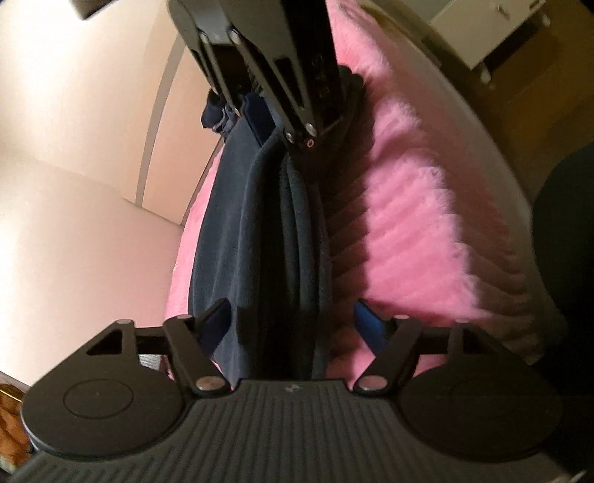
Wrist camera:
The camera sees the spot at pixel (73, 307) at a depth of 108.2 centimetres.
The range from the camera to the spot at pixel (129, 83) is 90.0 centimetres.
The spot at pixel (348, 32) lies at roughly 29.5 centimetres from the camera.
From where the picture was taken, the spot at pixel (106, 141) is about 116.7 centimetres away.
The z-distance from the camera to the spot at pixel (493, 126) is 60.1 centimetres.
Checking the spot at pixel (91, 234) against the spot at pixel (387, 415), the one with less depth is the spot at pixel (387, 415).
